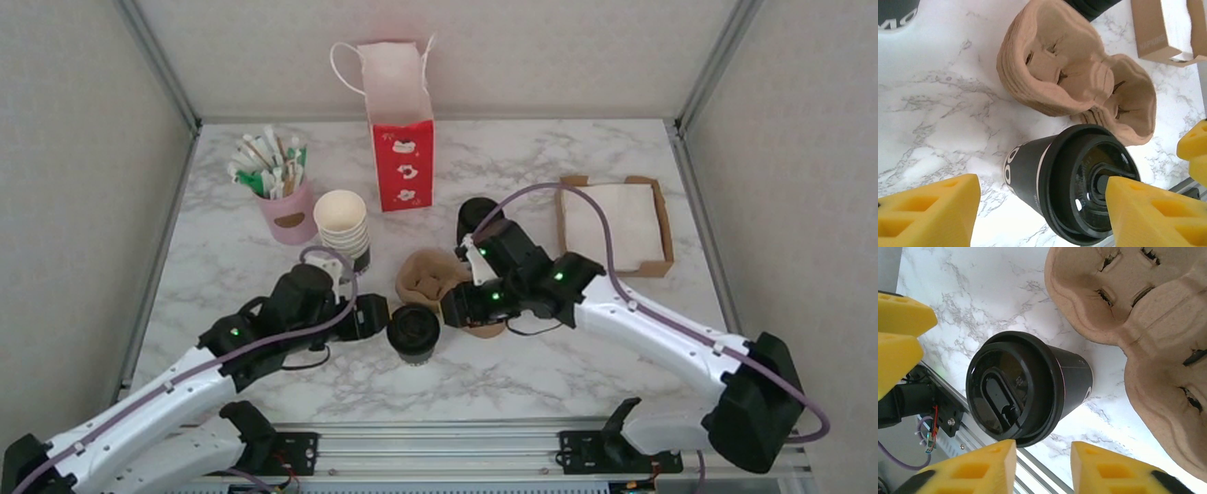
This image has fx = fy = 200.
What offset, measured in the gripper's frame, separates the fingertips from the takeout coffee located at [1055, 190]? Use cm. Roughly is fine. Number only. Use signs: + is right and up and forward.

(+1, -3, +2)

